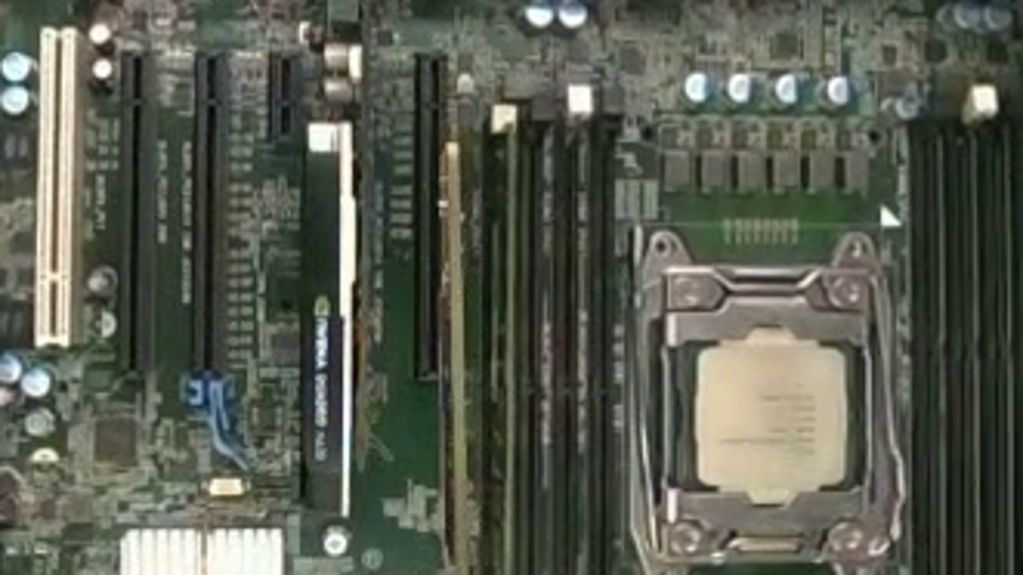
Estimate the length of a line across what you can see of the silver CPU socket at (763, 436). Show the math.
True size ≈ 8.2 cm
Edge pixels: (761, 268), (766, 562)
Size in pixels = sqrt((766 - 761)^2 + (562 - 268)^2) = 294 px
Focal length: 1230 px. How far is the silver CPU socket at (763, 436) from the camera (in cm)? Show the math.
Depth = focal length * true size / size in pixels = 1230 * 8.2 / 294 = 34.3 cm
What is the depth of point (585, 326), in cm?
34.5
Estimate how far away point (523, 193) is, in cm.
34.4
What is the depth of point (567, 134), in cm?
34.4
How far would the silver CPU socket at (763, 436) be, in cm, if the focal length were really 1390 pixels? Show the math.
Depth = focal length * true size / size in pixels = 1390 * 8.2 / 294 = 38.8 cm
